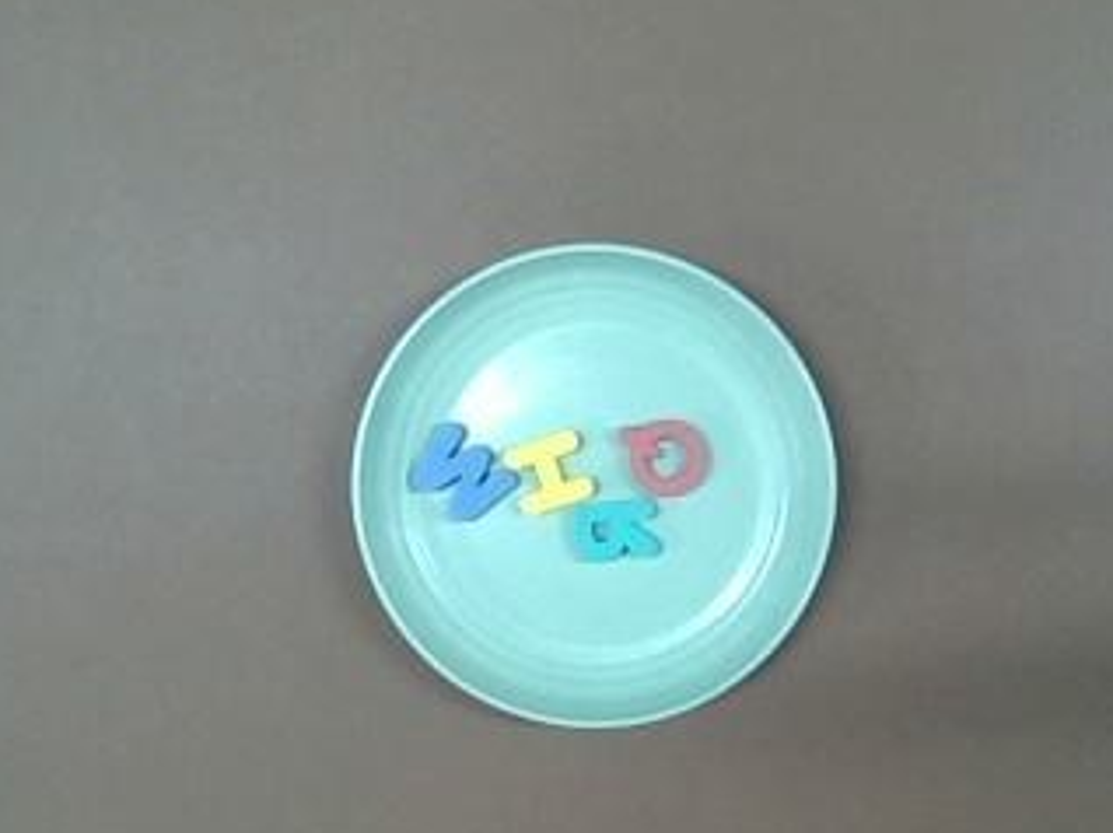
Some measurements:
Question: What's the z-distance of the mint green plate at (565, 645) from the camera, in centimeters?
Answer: 58.7 centimeters

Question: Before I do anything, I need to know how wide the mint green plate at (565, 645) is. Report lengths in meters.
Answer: 0.201 meters

